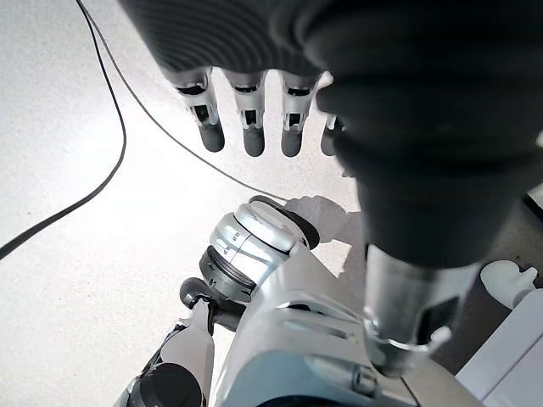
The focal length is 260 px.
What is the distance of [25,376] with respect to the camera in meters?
0.668

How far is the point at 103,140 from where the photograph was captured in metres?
0.593

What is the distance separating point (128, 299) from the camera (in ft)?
2.131

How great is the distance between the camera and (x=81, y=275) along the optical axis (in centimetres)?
65.1

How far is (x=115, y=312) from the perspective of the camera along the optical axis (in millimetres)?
655

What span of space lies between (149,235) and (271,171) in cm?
33.4

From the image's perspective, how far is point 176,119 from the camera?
23.30 inches

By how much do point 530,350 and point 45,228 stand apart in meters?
1.086

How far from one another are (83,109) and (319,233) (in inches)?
24.13

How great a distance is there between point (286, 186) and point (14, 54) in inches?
26.49

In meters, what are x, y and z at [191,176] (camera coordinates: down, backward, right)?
(-0.114, -0.612, -0.178)

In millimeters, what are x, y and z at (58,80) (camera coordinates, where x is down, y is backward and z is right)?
(-319, -580, -459)

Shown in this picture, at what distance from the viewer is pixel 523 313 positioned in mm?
563

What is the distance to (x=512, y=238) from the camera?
2.201 ft

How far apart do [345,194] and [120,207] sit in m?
0.543

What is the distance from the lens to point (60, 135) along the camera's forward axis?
0.593 metres

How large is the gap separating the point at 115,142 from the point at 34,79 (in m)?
0.223

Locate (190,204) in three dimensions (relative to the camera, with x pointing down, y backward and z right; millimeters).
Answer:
(-49, -620, -182)
